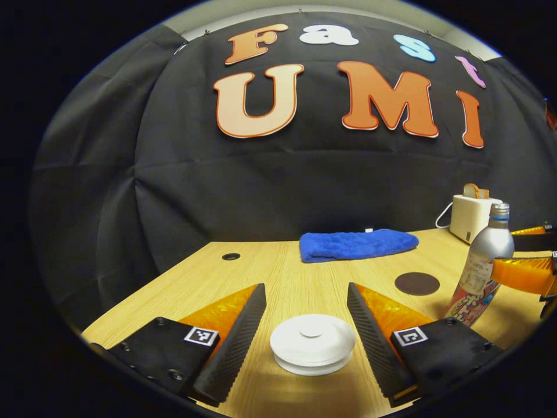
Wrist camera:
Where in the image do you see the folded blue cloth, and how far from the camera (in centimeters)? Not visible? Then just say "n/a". (357, 245), 47.0 centimeters
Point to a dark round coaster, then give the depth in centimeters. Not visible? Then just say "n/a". (417, 283), 25.2 centimeters
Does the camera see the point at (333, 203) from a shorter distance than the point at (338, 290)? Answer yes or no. No
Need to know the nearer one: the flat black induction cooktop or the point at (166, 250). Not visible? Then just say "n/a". n/a
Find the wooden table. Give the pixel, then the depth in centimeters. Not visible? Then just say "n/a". (279, 273), 40.6 centimeters
